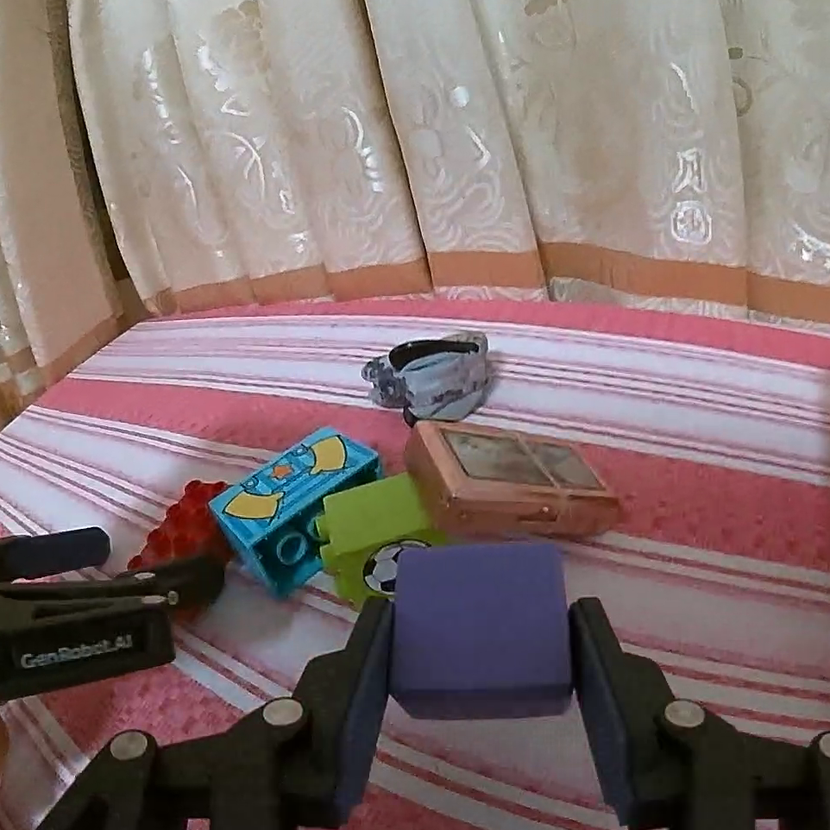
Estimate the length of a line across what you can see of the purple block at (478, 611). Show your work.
Real size ≈ 4.0 cm
Opposite edges: (477, 544), (481, 718)
Size in the image = √((481 − 477)² + (718 − 544)²) = 174 px
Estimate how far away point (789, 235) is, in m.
0.296
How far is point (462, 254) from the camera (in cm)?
38.0
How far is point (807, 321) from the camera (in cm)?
33.0
